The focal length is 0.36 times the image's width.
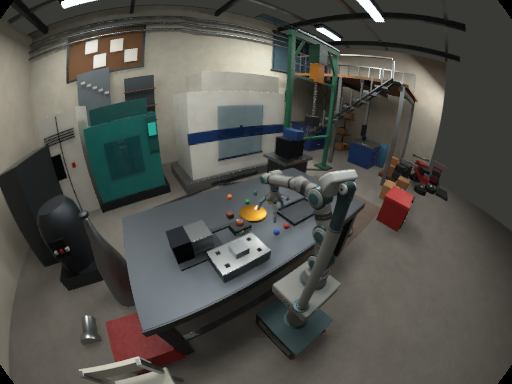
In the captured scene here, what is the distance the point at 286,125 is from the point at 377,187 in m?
2.935

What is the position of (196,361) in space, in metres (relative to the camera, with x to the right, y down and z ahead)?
(-0.520, 1.481, 1.087)

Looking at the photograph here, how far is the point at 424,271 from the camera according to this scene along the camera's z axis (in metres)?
1.806

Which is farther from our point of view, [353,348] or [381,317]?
[381,317]

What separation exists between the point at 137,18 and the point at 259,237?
5733 millimetres

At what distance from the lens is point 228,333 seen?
1.381m

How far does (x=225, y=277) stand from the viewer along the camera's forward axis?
1001mm

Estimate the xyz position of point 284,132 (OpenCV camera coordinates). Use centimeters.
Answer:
(52.1, -108.7, 325.5)

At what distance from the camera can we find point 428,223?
2.802 m

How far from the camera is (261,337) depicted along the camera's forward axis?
136.0 cm

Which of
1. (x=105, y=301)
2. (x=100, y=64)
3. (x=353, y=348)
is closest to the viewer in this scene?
(x=353, y=348)

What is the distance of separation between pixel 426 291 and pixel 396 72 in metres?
7.263

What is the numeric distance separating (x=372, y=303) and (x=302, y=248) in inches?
53.03

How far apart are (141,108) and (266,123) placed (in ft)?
8.908

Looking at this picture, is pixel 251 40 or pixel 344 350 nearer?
pixel 344 350

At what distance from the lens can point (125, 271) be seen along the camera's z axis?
1396 mm

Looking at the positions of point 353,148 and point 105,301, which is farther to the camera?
point 353,148

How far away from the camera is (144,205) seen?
10.282 feet

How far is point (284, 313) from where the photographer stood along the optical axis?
1.333 metres

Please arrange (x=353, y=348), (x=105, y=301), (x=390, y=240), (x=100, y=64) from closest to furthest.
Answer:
(x=353, y=348) → (x=105, y=301) → (x=390, y=240) → (x=100, y=64)

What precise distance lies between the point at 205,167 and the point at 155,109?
2494 millimetres

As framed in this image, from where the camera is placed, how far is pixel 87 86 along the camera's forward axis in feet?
8.602

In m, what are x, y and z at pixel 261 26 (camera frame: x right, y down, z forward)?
(0.190, -5.719, 4.636)
